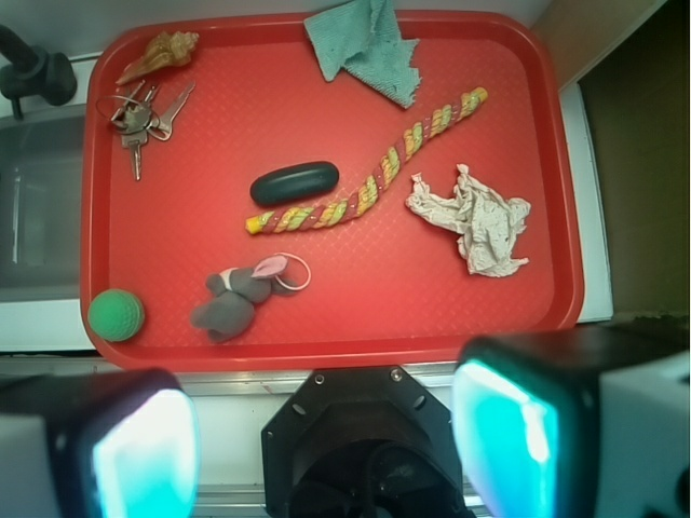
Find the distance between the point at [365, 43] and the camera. about 30.3 centimeters
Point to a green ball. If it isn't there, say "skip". [114, 313]
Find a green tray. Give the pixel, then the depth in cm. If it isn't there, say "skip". skip
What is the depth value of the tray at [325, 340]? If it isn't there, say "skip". about 28.9 centimeters
